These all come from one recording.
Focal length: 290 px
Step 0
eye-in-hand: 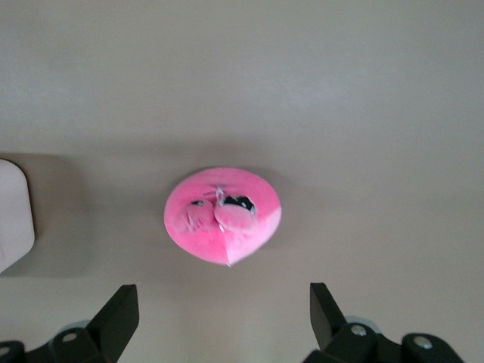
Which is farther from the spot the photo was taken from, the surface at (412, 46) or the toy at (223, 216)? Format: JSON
{"answer": "surface at (412, 46)"}
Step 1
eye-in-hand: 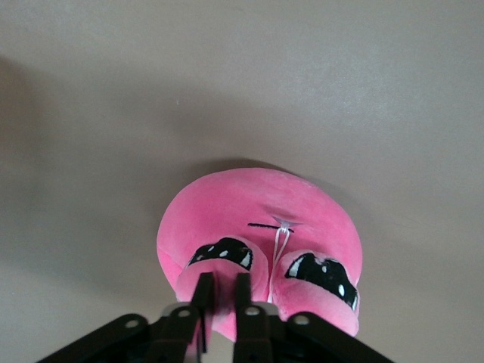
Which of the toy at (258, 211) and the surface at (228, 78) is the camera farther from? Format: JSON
{"answer": "surface at (228, 78)"}
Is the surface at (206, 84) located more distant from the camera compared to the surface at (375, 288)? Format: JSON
{"answer": false}
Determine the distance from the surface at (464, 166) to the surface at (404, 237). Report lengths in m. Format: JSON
{"answer_m": 0.097}
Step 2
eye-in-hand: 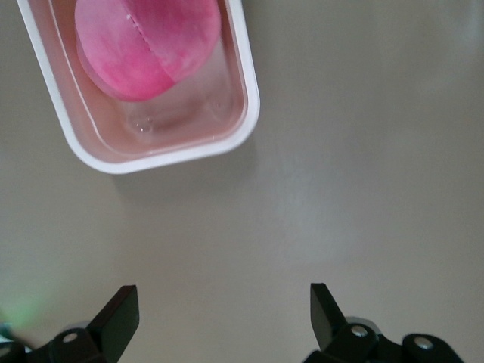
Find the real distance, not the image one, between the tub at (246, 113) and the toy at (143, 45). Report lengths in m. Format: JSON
{"answer_m": 0.140}
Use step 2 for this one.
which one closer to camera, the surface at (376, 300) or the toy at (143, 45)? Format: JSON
{"answer": "toy at (143, 45)"}
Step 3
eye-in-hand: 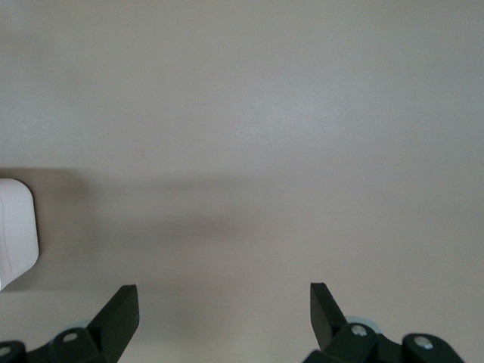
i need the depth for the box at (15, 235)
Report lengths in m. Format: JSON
{"answer_m": 0.524}
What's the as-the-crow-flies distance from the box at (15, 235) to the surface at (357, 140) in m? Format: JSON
{"answer_m": 0.664}
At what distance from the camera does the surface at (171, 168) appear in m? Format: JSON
{"answer_m": 0.587}
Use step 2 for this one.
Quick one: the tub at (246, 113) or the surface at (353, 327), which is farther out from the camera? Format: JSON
{"answer": "tub at (246, 113)"}
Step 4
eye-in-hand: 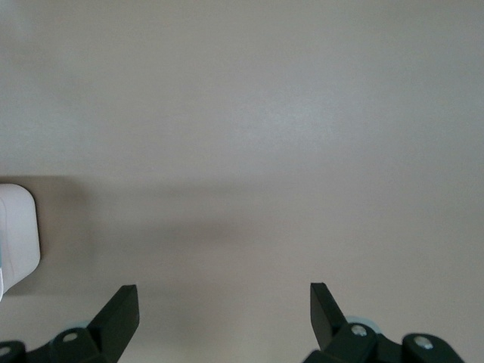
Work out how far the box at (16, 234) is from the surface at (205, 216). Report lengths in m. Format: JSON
{"answer_m": 0.347}
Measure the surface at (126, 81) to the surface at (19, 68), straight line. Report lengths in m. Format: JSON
{"answer_m": 0.216}
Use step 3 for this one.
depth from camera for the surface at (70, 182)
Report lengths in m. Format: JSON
{"answer_m": 0.593}
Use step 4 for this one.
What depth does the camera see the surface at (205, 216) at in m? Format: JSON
{"answer_m": 0.609}
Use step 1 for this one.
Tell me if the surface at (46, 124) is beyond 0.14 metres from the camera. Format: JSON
{"answer": true}
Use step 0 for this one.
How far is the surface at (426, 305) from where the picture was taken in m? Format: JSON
{"answer_m": 0.590}
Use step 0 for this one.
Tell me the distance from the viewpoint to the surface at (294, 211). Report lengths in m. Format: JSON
{"answer_m": 0.555}
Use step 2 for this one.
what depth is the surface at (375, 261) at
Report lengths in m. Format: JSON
{"answer_m": 0.536}
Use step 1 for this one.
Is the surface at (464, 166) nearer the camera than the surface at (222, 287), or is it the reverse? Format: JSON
{"answer": "surface at (222, 287)"}
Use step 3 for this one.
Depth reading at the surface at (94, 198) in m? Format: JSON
{"answer_m": 0.597}
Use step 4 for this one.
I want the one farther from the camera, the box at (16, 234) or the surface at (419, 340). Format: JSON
{"answer": "box at (16, 234)"}
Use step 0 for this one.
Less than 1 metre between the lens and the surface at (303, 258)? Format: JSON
{"answer": true}
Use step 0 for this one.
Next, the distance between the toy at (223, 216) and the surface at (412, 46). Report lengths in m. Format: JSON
{"answer_m": 0.422}
